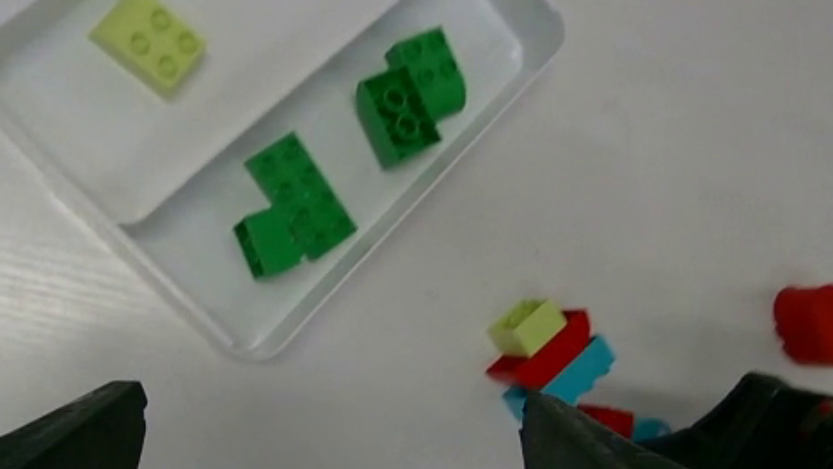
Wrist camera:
Someone told to hand over the left one of the green lego near (425, 55) and the red lego near (816, 325), as seen in this photo, gives the green lego near (425, 55). Was that wrong?
=> No
If the green lego near (425, 55) were pushed sideways until it fit snugly against the red lego near (816, 325), which way would it travel in the photo, right or left?
=> Right
Would the lime brick near (141, 34) have to move leftward in the picture to reach its centre?
=> No
